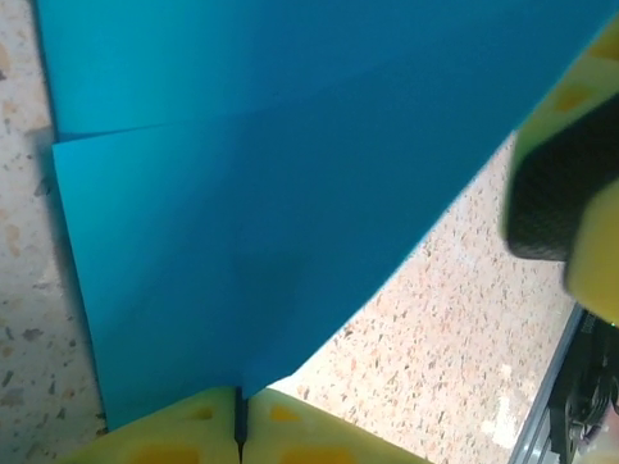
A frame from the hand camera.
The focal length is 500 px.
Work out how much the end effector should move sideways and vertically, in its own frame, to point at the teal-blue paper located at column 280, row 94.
Shift 0.6 cm right and 5.4 cm up.
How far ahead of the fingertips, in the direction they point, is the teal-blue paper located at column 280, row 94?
2.6 cm more.
